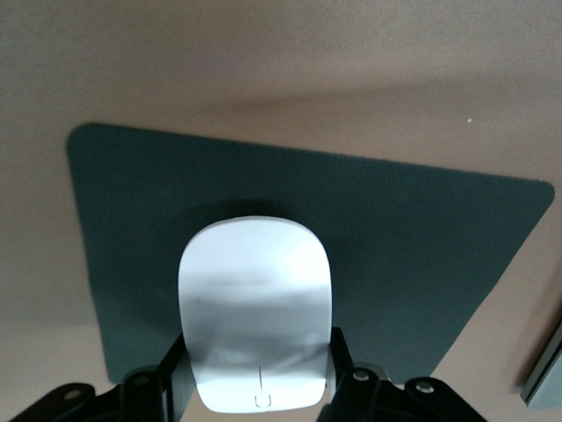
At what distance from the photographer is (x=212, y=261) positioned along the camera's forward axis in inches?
5.00

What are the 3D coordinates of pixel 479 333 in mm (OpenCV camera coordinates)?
(124, 75, 214)

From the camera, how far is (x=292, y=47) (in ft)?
0.367

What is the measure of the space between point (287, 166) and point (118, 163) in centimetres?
6.4

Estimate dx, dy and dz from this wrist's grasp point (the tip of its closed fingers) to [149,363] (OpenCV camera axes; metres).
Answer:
(-0.066, 0.023, 0.029)

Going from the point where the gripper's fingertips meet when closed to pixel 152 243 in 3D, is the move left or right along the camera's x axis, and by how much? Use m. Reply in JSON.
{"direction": "left", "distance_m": 0.047}

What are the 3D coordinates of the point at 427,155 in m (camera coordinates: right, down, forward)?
(0.059, -0.025, 0.140)

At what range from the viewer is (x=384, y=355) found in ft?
0.705

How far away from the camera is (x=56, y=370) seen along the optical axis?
188 millimetres

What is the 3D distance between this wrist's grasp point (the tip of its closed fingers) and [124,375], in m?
0.094

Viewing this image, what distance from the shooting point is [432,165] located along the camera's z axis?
14.3 cm

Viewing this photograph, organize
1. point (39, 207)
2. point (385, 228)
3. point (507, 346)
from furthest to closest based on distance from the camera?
point (507, 346), point (385, 228), point (39, 207)

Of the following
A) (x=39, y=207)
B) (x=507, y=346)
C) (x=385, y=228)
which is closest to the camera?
(x=39, y=207)

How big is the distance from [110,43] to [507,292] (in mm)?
226

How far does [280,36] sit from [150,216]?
0.085m

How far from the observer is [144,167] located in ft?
0.422

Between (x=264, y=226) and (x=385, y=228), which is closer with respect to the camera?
(x=264, y=226)

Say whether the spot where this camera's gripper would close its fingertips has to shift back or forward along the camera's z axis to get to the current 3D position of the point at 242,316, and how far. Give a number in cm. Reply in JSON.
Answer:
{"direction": "back", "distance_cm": 2.7}

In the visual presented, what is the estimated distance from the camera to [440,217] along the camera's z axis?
0.158m

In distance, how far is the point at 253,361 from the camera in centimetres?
14.7

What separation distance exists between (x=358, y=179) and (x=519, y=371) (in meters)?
0.216

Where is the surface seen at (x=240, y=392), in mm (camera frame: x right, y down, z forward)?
(-20, 81, 155)

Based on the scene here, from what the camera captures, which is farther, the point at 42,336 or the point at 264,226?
the point at 42,336

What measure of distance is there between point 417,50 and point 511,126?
5.4 centimetres

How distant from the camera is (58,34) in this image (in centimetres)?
10.3

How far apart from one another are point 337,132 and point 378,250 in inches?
2.55
